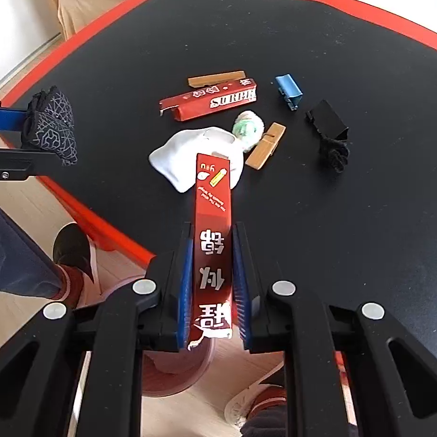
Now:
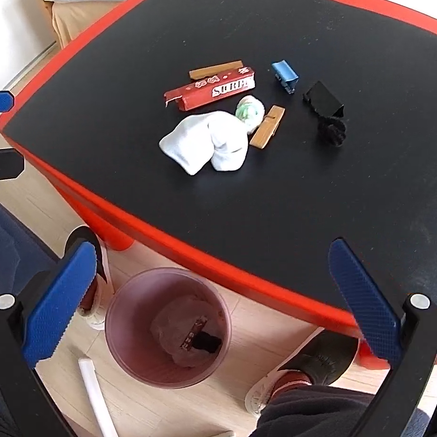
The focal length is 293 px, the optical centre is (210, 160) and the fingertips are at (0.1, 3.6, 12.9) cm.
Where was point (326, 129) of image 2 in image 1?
[328, 154]
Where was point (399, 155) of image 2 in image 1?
[401, 185]
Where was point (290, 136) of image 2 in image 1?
[289, 157]
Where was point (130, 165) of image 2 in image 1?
[119, 176]
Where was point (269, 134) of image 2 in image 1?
[267, 153]
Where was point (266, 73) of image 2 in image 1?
[269, 86]
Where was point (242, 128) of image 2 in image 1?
[238, 146]
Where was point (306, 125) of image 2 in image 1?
[307, 146]
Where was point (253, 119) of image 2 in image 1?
[251, 137]
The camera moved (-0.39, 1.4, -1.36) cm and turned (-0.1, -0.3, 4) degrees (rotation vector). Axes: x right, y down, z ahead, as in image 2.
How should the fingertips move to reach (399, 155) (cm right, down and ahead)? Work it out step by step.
Same point in image 1: (401, 185)
Lens distortion: too large to triangulate
Estimated depth: about 22.6 cm
Right of the camera: about 17.1 cm
Down from the camera: about -0.5 cm
Offset = (right, down, depth) - fingertips = (17.1, -0.5, 22.6) - (0.1, 3.6, 12.9) = (17.0, -4.1, 9.7) cm
Would closing now pinch that exact spot? no
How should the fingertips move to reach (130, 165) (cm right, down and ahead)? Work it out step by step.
Same point in image 1: (119, 176)
Lens distortion: small
With the camera's turn undone = (119, 176) rotated by (0.1, 0.3, -4) degrees = (122, 182)
Disparity in y = 182 - 165 = 17 px
Pixels from centre = 182 - 160 = 22 px
Depth = (focal length * move down - pixels from centre * move ahead) / disparity = (293 * 1.4 - 22 * (-1.36)) / 17 = (410.2 - (-29.92)) / 17 = 440.12 / 17 = 25.9 cm
Right of the camera = (x - centre x) * depth / focal length = (130 - 210) * 25.9 / 293 = -7.1 cm
Down from the camera = (y - centre y) * depth / focal length = (165 - 160) * 25.9 / 293 = 0.4 cm
Offset = (right, down, depth) - fingertips = (-7.1, 0.4, 25.9) - (0.1, 3.6, 12.9) = (-7.2, -3.2, 13.0) cm
Would closing now pinch that exact spot? no
